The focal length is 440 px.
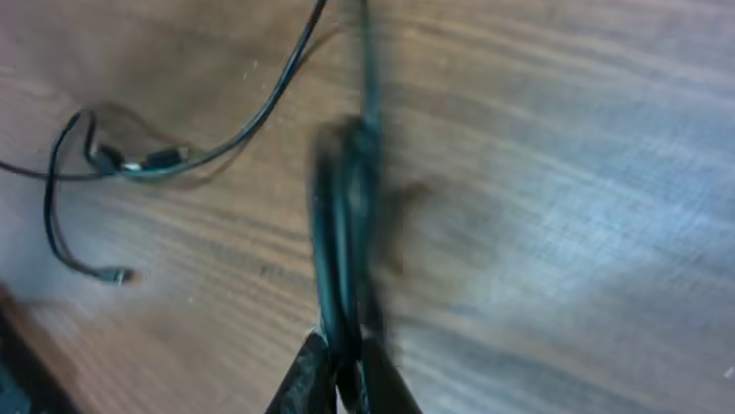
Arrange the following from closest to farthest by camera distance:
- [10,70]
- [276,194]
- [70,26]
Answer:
1. [276,194]
2. [70,26]
3. [10,70]

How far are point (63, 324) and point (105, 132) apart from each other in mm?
160

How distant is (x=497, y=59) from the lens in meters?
0.214

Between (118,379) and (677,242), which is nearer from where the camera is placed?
(677,242)

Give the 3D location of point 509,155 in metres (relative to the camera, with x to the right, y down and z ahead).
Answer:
(0.067, -0.024, 0.205)

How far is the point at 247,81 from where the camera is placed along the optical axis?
0.953 ft

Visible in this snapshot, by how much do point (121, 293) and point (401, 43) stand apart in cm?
26.5

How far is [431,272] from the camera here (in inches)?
8.42

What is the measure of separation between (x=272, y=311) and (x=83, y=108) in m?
0.278

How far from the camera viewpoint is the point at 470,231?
208mm

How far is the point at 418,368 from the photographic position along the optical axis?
0.210 meters

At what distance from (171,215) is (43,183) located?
0.608 feet

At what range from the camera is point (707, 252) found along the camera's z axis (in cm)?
16.7

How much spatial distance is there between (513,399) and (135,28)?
1.283 feet

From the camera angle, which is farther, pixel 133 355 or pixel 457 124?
pixel 133 355

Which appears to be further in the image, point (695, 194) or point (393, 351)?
point (393, 351)

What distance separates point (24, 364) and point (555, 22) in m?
0.443

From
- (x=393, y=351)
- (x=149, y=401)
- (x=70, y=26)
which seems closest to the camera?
(x=393, y=351)

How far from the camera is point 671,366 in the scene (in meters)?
0.166

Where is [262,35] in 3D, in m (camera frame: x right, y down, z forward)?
(-0.071, -0.116, 0.291)

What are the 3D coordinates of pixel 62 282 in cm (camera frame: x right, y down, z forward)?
(-25.4, 6.3, 35.5)

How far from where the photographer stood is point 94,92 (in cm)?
37.5

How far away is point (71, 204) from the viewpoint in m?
0.365
